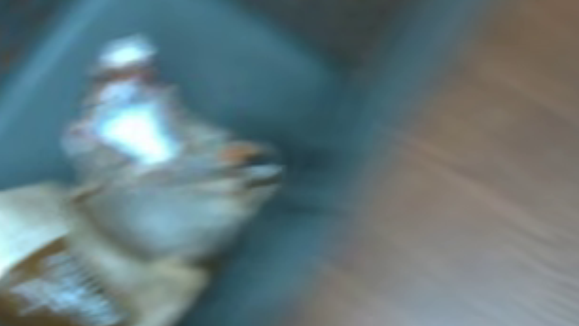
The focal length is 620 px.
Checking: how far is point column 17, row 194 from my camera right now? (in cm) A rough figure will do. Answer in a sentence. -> From where the picture was taken, point column 17, row 194 is about 42 centimetres away.
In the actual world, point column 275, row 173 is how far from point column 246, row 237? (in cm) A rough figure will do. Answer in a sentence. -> The actual distance between point column 275, row 173 and point column 246, row 237 is close to 5 centimetres.
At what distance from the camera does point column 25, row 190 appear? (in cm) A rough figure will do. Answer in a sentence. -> The range from the camera to point column 25, row 190 is 42 centimetres.
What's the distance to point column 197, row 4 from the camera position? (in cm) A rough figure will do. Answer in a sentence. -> From where the picture was taken, point column 197, row 4 is about 48 centimetres away.
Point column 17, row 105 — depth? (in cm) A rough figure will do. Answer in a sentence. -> The distance from the camera to point column 17, row 105 is 48 centimetres.
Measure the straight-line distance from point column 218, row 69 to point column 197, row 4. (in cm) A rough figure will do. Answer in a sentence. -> The straight-line distance between point column 218, row 69 and point column 197, row 4 is 5 centimetres.
